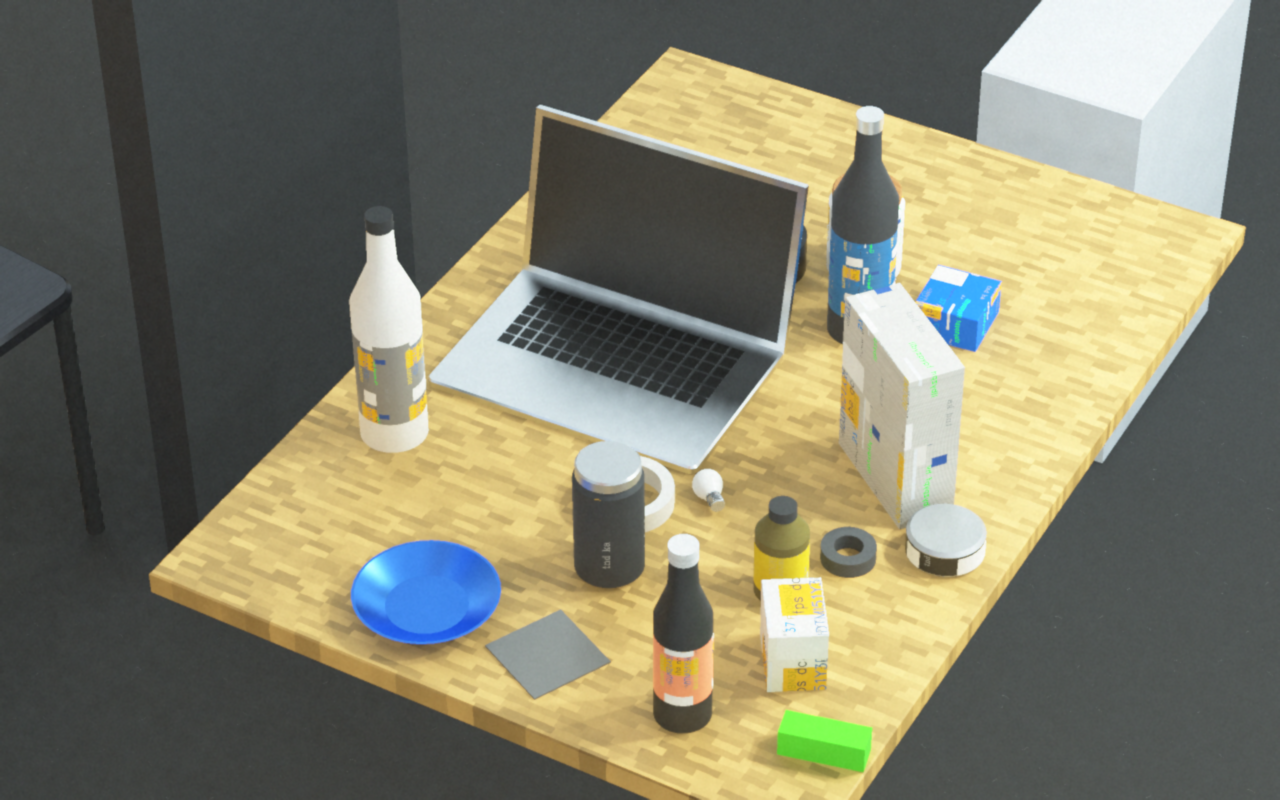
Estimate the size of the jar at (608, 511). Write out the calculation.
Physical span: about 15.9 cm
Edges: (608, 441), (608, 587)
Span in pixels = 587 - 441 = 146 px
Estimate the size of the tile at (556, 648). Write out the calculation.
Physical span: about 9.2 cm
Edges: (509, 672), (585, 635)
Span in pixels = sqrt((585 - 509)^2 + (672 - 635)^2) = 85 px
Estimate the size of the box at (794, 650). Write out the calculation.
Physical span: about 11.3 cm
Edges: (792, 579), (796, 690)
Span in pixels = sqrt((796 - 792)^2 + (690 - 579)^2) = 111 px
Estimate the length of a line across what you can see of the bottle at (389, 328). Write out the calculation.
Physical span: about 7.4 cm
Edges: (352, 331), (421, 326)
Span in pixels = sqrt((421 - 352)^2 + (331 - 326)^2) = 69 px
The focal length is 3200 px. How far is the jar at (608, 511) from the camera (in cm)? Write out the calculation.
Depth = focal length * physical span / span in pixels = 3200 * 15.9 / 146 = 348.5 cm
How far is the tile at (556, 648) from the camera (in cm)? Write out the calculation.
Depth = focal length * physical span / span in pixels = 3200 * 9.2 / 85 = 346.4 cm
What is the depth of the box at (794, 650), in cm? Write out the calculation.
Depth = focal length * physical span / span in pixels = 3200 * 11.3 / 111 = 325.8 cm
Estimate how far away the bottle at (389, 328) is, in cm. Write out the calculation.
Depth = focal length * physical span / span in pixels = 3200 * 7.4 / 69 = 343.2 cm
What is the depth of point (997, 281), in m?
3.69
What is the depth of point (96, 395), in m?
5.05
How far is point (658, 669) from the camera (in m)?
3.17
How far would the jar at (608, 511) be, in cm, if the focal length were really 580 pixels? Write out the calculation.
Depth = focal length * physical span / span in pixels = 580 * 15.9 / 146 = 63.2 cm
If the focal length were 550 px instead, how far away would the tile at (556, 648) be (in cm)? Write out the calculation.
Depth = focal length * physical span / span in pixels = 550 * 9.2 / 85 = 59.5 cm
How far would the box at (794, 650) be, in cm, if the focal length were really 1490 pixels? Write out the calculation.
Depth = focal length * physical span / span in pixels = 1490 * 11.3 / 111 = 151.7 cm
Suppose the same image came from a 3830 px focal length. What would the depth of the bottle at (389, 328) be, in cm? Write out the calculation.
Depth = focal length * physical span / span in pixels = 3830 * 7.4 / 69 = 410.8 cm
